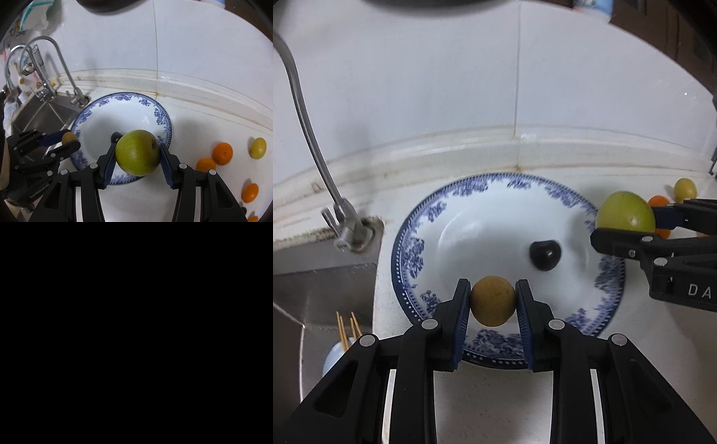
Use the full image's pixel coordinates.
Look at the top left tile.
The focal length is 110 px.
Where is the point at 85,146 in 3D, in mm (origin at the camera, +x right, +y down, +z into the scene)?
(-106, 60, 187)

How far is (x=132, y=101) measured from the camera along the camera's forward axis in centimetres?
25.2

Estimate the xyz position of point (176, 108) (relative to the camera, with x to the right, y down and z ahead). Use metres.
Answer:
(0.090, -0.021, 0.235)

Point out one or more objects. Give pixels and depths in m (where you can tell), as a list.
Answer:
- blue-and-white patterned plate [162, 117]: 0.206 m
- small brownish-yellow round fruit [68, 137]: 0.134 m
- curved tap [65, 68]: 0.208 m
- large green fruit [137, 153]: 0.089 m
- small yellow-green fruit [258, 147]

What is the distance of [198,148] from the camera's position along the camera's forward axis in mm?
165

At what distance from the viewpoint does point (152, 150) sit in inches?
3.78

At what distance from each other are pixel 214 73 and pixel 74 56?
0.438 meters

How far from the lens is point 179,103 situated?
0.800 ft

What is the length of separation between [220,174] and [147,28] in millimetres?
316

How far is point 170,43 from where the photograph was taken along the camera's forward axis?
0.562 feet

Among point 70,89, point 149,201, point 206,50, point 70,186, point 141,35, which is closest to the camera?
point 70,186

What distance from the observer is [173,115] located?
0.732ft

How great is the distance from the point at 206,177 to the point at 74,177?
105mm

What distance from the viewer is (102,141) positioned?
194mm

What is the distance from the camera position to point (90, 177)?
6.1cm

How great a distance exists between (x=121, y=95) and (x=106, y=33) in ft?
0.580

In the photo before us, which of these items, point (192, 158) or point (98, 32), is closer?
point (192, 158)

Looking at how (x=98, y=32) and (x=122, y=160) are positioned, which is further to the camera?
(x=98, y=32)
